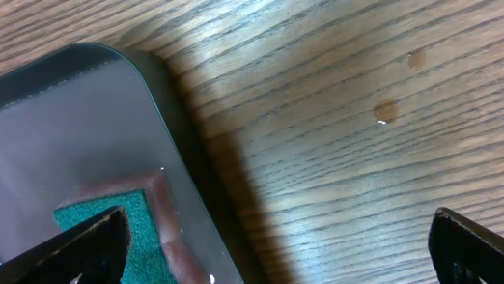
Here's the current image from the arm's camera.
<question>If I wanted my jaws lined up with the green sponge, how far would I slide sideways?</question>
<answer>7.3 cm to the left</answer>
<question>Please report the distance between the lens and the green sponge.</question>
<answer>17.3 cm</answer>
